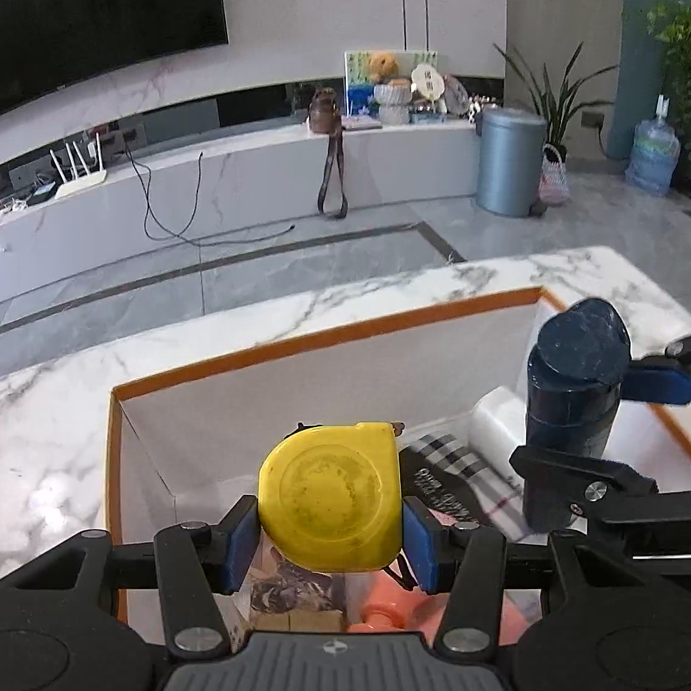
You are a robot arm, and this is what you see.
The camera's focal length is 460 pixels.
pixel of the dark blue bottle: (574, 406)
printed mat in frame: No.
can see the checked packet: Yes.
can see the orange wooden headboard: No.
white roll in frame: Yes.
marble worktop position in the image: (27, 449)
